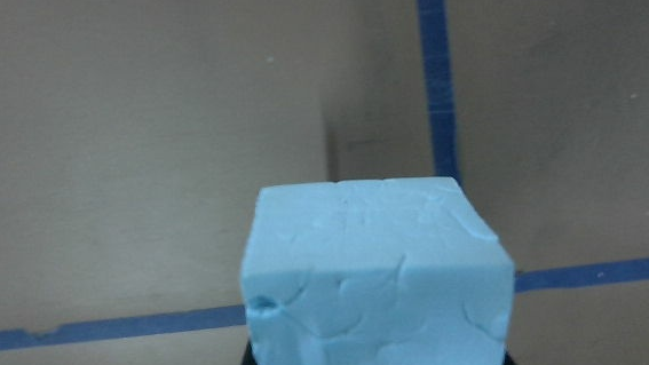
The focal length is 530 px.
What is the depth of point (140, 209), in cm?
21.5
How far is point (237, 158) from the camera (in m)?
0.208
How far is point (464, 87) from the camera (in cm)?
19.9
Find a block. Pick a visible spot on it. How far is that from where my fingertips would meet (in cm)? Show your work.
Where the fingertips would meet: at (370, 353), depth ≈ 16.0 cm
Block: at (378, 282), depth ≈ 11.3 cm
Forward = object depth - fingertip depth = 11.3 - 16.0 = -4.7 cm
Right of the fingertips ≈ -0.2 cm
Down from the fingertips ≈ -3.2 cm
Straight-line distance = √(forward² + right² + down²) = √((-4.7)² + (-0.2)² + (-3.2)²) = 5.7 cm
